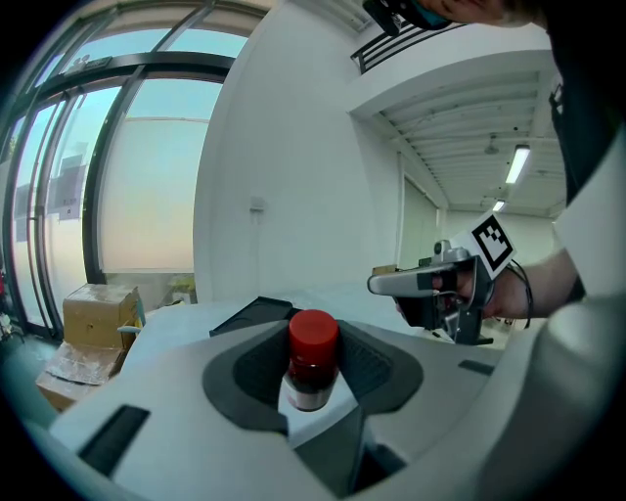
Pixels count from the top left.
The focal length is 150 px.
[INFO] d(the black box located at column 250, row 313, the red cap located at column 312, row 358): 16.1 inches
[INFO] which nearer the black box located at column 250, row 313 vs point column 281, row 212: The black box located at column 250, row 313
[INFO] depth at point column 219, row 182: 28.5 inches
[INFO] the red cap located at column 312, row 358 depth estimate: 3.2 inches
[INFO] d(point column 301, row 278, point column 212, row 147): 41.5 inches
